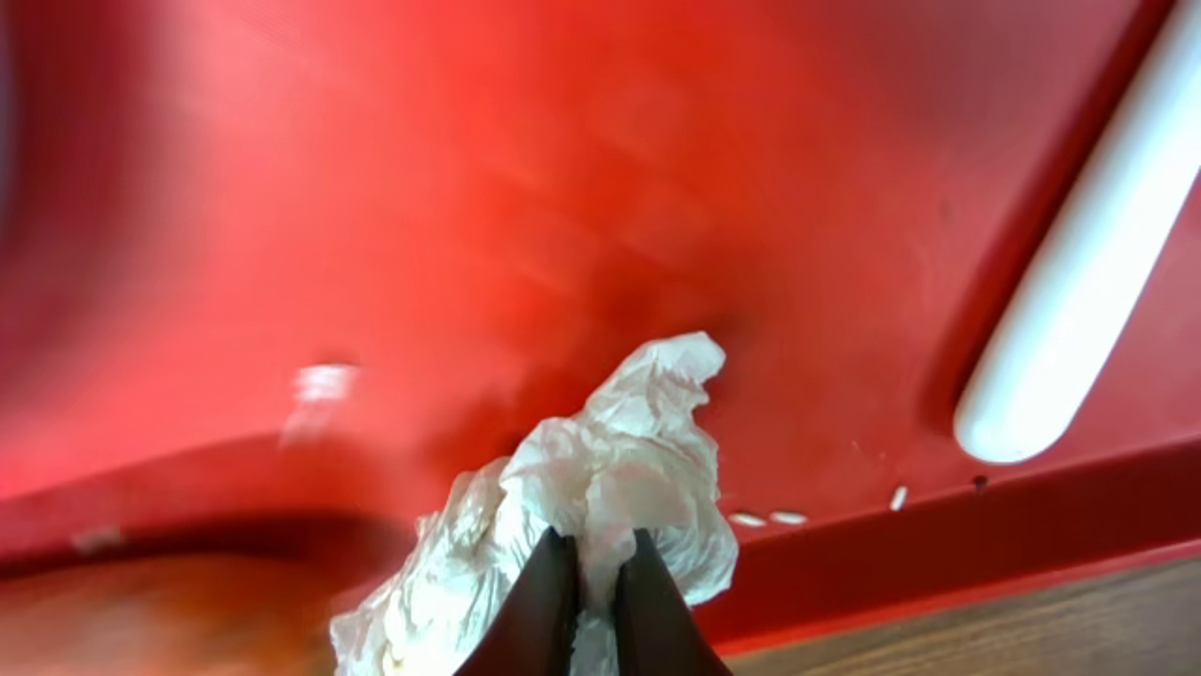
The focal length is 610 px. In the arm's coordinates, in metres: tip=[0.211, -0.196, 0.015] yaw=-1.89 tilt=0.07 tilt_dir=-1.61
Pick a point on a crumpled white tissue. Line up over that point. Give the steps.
Crumpled white tissue: at (601, 468)
Spot straight below the gripper: (588, 464)
Error right in the image ~ 0.002 m
Error up in the image ~ 0.014 m
Image right, in the arm's axes = (cos(yaw), sin(yaw)) = (cos(-1.89), sin(-1.89)) = (-0.314, -0.949)
Image up, in the arm's axes = (-sin(yaw), cos(yaw)) = (0.949, -0.314)
Move = error right * image right + error up * image up = 0.002 * (-0.314, -0.949) + 0.014 * (0.949, -0.314) = (0.013, -0.006) m
Goal = tip + move = (0.211, -0.196) + (0.013, -0.006) = (0.224, -0.202) m
Distance to move = sqrt(0.013**2 + (-0.006)**2) = 0.014 m
Lined up to begin with (within 0.02 m)? 0.014 < 0.02, so yes
